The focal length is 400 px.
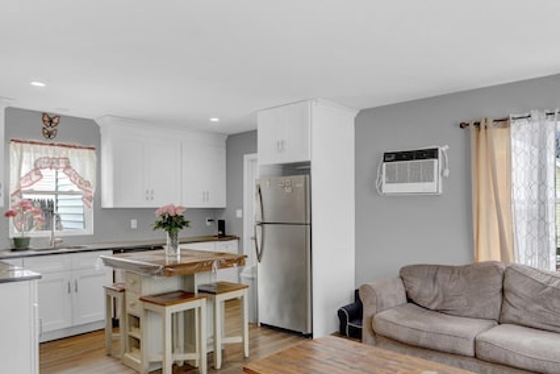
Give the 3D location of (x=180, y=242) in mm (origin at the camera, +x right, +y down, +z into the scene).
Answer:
(-1284, 753, 5471)

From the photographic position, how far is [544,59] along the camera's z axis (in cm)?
286

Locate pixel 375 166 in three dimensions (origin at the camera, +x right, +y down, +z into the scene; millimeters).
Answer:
(1098, -229, 4449)

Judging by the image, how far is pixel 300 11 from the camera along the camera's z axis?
2.35m

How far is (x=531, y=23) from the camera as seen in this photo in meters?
2.31

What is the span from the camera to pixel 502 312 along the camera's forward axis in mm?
2975

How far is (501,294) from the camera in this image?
3.05m

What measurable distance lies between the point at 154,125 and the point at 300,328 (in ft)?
10.6

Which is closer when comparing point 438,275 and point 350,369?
point 350,369

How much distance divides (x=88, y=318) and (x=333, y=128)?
3.36 m

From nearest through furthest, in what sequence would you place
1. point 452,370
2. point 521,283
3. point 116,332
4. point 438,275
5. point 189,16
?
point 452,370 < point 189,16 < point 521,283 < point 438,275 < point 116,332

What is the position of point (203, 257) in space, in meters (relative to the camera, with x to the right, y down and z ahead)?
(-0.65, 0.62, 3.56)

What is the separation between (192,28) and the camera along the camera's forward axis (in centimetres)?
264

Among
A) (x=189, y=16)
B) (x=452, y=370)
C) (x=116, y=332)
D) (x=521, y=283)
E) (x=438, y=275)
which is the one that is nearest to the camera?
(x=452, y=370)

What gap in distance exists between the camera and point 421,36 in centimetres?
258

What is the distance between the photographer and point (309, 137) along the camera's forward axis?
4.18m

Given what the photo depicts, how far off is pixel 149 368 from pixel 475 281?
2814mm

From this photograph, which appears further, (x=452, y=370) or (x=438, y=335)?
(x=438, y=335)

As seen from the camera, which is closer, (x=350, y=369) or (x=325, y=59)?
(x=350, y=369)

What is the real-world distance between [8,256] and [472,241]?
4.42m

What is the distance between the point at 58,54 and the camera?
3185 mm

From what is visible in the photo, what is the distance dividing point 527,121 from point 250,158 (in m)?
3.69

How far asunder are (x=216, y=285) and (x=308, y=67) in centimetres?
208
